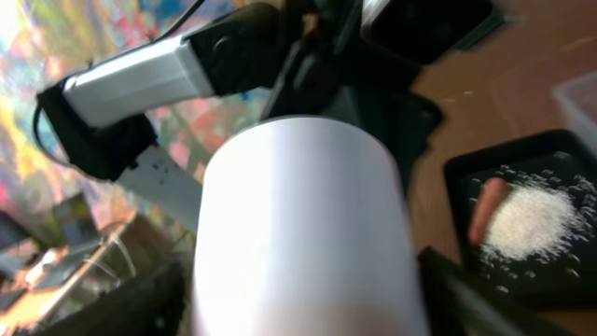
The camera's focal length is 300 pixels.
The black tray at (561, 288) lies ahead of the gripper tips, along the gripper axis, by 0.18 metres.
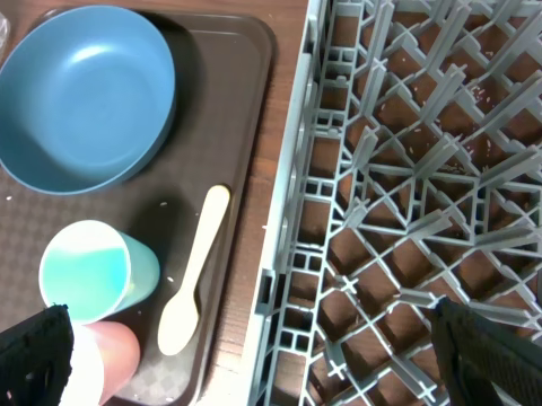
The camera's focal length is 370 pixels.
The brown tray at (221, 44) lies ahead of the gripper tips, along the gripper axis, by 0.36 metres.
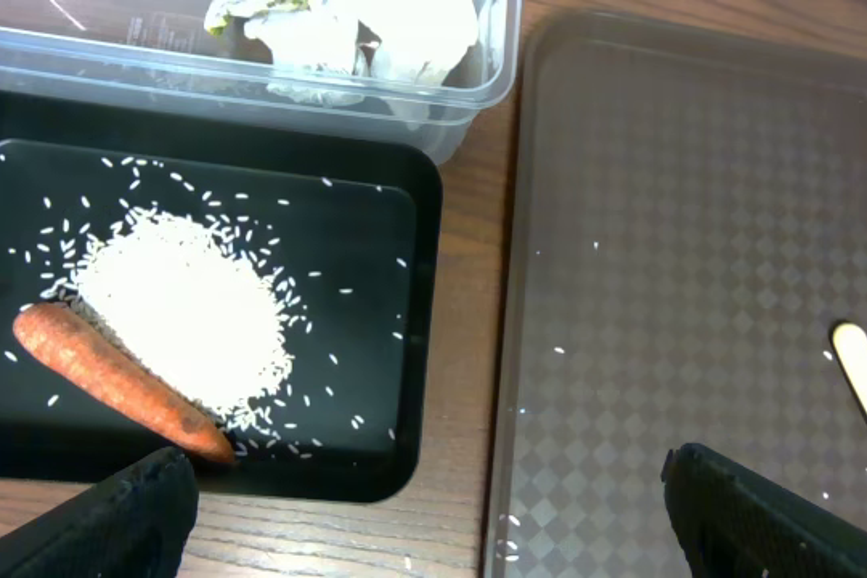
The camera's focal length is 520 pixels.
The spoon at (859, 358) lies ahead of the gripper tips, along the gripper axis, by 0.21 metres.
